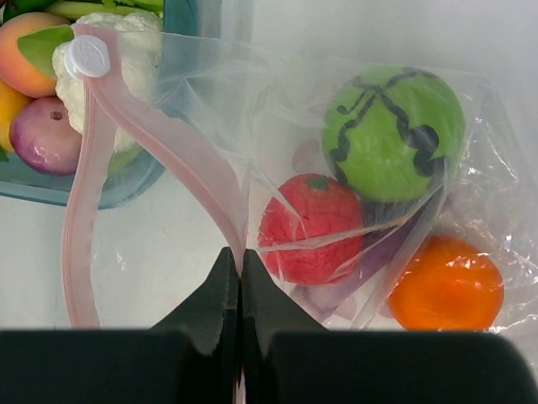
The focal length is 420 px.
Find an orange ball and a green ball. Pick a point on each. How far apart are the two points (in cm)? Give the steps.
Orange ball: pixel (449, 289), depth: about 26.9 cm
Green ball: pixel (394, 122), depth: about 23.5 cm
Difference across the image: about 11.2 cm
Depth difference = 26.9 - 23.5 = 3.4 cm
Straight-line distance = sqrt(difference across the image^2 + depth difference^2) = sqrt(11.2^2 + 3.4^2) = 11.7 cm
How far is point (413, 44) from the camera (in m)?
0.315
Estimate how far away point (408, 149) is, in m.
0.232
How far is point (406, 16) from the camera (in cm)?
31.5
